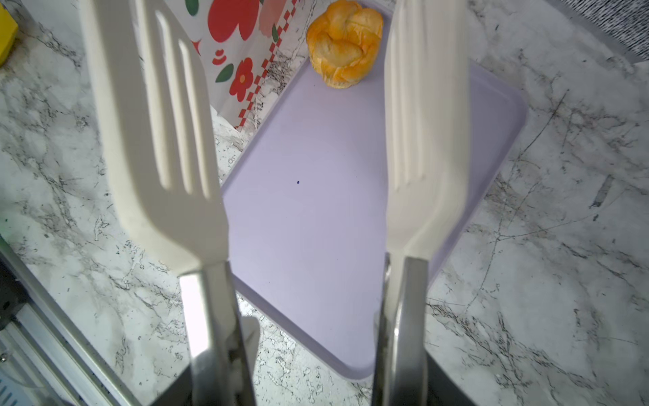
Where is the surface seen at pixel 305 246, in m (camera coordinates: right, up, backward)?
(-0.014, -0.058, -0.283)

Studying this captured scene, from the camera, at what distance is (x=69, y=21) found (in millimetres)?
339

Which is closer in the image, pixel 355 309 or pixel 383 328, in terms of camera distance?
pixel 383 328

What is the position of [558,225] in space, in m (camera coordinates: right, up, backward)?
(0.289, -0.032, -0.270)

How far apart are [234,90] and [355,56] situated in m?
0.142

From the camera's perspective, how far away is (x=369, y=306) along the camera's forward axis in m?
0.272

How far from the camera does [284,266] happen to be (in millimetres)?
283

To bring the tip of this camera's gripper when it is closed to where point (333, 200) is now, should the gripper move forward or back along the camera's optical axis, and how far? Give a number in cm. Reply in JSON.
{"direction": "forward", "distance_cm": 19.1}

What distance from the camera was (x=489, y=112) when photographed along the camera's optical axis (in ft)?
0.915

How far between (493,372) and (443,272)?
0.116 metres

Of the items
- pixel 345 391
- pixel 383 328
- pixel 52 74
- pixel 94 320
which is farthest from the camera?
pixel 52 74

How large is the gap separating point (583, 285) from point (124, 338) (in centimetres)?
56.1

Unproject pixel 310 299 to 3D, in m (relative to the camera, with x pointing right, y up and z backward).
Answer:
(-0.007, -0.117, -0.277)

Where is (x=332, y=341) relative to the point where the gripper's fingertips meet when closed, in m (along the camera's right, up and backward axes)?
(0.019, -0.110, -0.176)

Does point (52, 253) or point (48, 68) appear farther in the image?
point (48, 68)

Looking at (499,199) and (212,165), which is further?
(499,199)

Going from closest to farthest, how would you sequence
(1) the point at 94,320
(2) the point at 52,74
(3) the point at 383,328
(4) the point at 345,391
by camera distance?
1. (3) the point at 383,328
2. (4) the point at 345,391
3. (1) the point at 94,320
4. (2) the point at 52,74

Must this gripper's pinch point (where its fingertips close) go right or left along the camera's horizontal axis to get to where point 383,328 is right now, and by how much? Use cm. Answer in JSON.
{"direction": "right", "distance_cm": 1.8}

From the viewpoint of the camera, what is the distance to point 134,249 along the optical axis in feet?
0.987

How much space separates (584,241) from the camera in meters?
0.267

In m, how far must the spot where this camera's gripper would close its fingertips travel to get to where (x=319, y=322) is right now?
0.201

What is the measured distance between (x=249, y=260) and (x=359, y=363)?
0.174 meters

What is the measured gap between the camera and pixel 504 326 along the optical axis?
26.4 cm

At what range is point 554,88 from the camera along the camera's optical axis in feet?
0.936

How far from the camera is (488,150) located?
280mm

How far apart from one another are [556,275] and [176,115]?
394mm

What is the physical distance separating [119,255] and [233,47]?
28.7 centimetres
